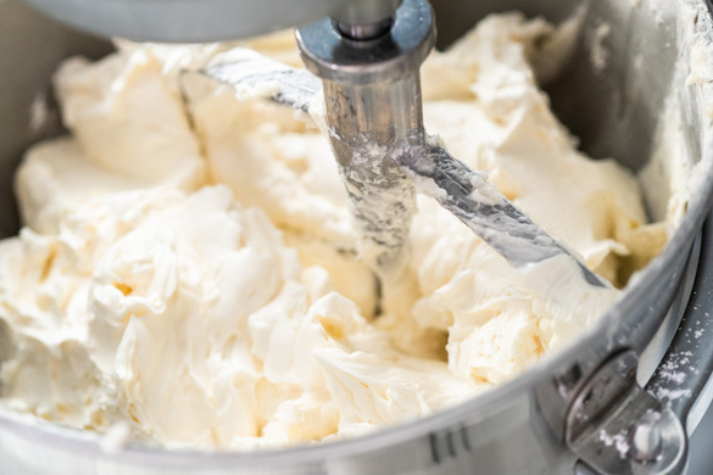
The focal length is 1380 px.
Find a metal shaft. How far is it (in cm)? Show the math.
Location: (373, 116)
Opposite edges: (371, 23), (383, 274)
Span in the image = sqrt((383 - 371)^2 + (274 - 23)^2) = 251 px
Actual span ≈ 6.8 cm
Distance from the camera = focal length * actual span / span in the image = 1380 * 6.8 / 251 = 37.4 cm
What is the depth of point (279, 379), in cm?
44.0
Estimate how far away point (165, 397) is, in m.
0.439
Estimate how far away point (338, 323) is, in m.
0.441
